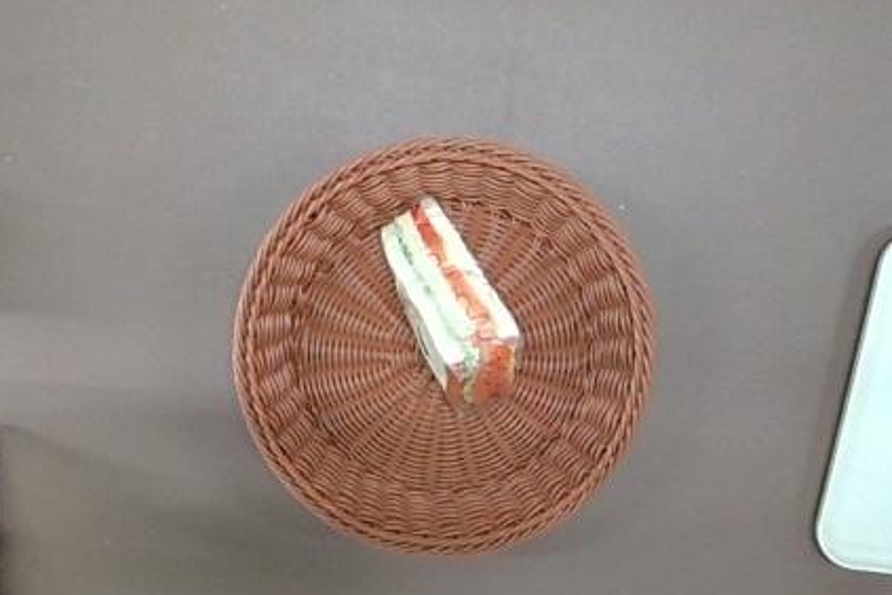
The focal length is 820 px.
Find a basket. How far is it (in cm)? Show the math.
Location: (348, 416)
Edge pixels: (235, 347), (652, 347)
Span in pixels = 652 − 235 = 417 px
Real span ≈ 29.0 cm
Distance = focal length × real span ÷ span in pixels = 820 × 29.0 ÷ 417 = 57.0 cm
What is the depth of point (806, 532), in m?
0.639
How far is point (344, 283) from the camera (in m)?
0.609
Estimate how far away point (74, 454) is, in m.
0.658
